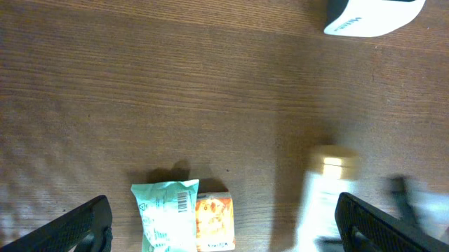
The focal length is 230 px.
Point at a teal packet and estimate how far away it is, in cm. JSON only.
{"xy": [165, 199], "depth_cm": 27.2}
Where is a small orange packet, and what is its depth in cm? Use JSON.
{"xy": [215, 237], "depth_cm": 29.3}
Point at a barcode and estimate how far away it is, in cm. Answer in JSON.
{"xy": [183, 194], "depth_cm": 27.7}
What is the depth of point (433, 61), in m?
0.332
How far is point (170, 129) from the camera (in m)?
0.291
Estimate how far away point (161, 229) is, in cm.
27.3
